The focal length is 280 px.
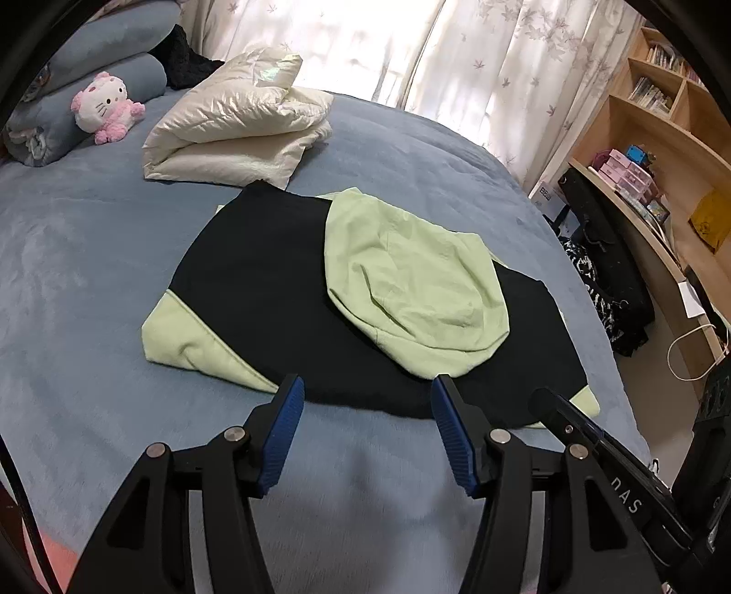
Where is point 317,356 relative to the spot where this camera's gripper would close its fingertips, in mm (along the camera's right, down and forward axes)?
(-40, 6, 110)

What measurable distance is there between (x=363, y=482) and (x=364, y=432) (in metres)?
0.044

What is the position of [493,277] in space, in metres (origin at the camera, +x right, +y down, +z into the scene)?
(0.196, -0.048, 0.390)

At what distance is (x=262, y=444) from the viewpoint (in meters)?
0.072

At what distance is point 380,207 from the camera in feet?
1.247

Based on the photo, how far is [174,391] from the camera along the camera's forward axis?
18.4 cm

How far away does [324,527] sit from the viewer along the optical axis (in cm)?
15.9

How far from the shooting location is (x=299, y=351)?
0.238m

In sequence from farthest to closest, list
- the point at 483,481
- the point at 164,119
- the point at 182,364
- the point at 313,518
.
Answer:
1. the point at 164,119
2. the point at 182,364
3. the point at 313,518
4. the point at 483,481

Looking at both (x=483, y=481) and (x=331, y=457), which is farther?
(x=331, y=457)

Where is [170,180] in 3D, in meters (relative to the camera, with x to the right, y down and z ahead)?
(-0.323, -0.215, 0.350)

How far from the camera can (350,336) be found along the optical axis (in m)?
0.266

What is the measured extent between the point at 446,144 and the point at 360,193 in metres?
0.706

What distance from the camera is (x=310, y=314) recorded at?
0.265 meters

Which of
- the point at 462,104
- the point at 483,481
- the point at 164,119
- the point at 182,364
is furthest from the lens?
the point at 462,104

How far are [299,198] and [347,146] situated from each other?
1.032 ft

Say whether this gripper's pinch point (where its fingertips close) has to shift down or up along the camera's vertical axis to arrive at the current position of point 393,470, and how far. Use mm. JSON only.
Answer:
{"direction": "down", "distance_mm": 98}

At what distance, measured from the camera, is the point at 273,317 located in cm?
24.8

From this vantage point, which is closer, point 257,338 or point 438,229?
point 257,338

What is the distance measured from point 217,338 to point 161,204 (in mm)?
266

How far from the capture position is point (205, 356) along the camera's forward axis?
0.201 meters

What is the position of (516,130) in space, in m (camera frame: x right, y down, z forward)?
(0.736, -0.863, 1.001)

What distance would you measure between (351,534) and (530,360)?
0.306m

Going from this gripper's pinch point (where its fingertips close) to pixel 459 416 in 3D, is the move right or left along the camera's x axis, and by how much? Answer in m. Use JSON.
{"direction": "right", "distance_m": 0.033}

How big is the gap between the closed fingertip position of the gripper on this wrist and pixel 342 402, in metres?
0.106

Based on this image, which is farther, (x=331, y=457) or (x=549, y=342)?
(x=549, y=342)

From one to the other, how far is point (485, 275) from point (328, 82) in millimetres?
1226
